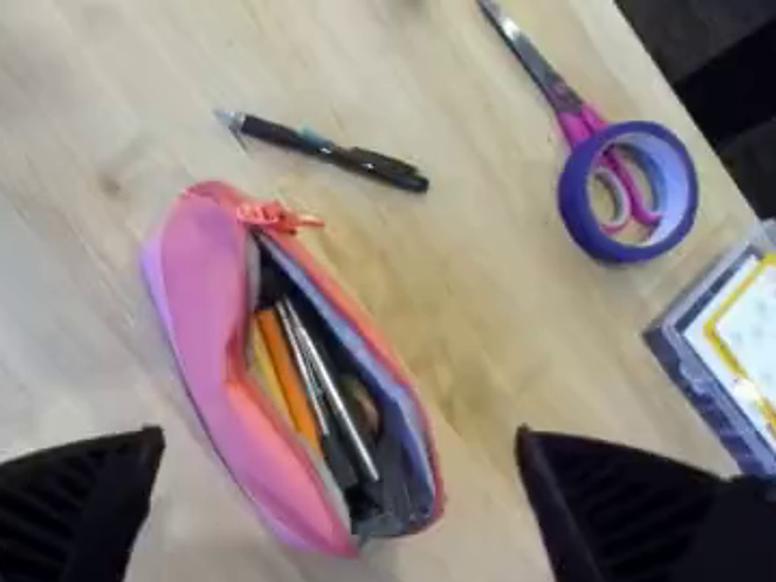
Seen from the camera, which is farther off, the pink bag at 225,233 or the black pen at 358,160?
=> the black pen
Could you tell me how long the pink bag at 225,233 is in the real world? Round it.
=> 22 centimetres
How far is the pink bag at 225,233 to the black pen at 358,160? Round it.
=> 15 centimetres
